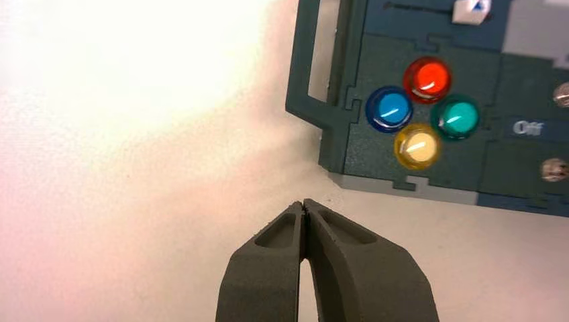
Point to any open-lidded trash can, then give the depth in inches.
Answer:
no open-lidded trash can in this image
In this picture, how far from the camera is the spot at (182, 41)?
Answer:
11.3in
Give the pixel coordinates of any buttons.
Answer:
(460, 117)
In this picture, how far from the camera is the spot at (434, 80)?
Answer:
7.8in
